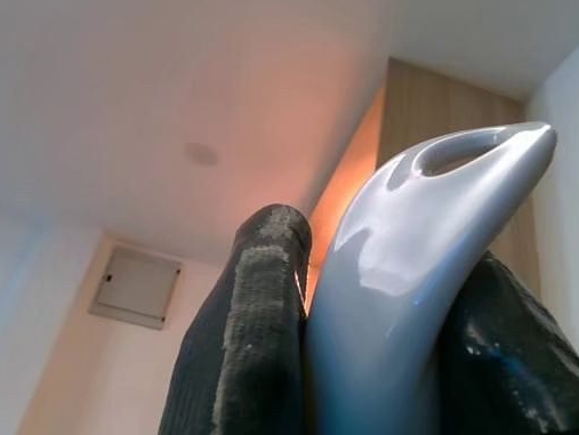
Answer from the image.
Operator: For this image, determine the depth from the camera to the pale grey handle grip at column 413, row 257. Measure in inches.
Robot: ~2.4 in
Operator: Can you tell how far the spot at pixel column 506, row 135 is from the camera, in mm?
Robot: ~69 mm
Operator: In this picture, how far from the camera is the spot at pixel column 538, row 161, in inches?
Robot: ~2.5 in
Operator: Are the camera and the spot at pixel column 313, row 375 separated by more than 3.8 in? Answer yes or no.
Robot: no
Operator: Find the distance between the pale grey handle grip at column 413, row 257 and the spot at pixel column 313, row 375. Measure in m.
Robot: ~0.022 m
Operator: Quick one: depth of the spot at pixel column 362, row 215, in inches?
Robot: ~2.7 in
